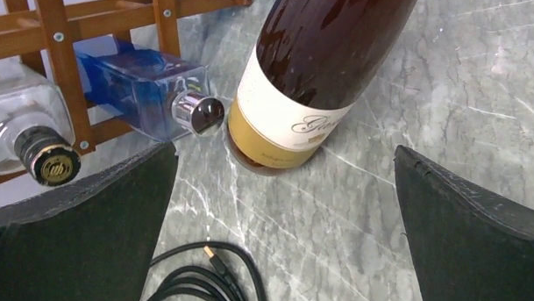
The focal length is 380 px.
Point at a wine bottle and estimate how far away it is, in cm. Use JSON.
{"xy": [343, 6], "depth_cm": 18.1}
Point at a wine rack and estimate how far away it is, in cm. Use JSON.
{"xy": [25, 32], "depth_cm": 31.3}
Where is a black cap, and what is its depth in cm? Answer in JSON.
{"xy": [48, 157], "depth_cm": 23.7}
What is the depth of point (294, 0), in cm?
19.5
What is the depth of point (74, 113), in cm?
34.7
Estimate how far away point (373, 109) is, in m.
0.314
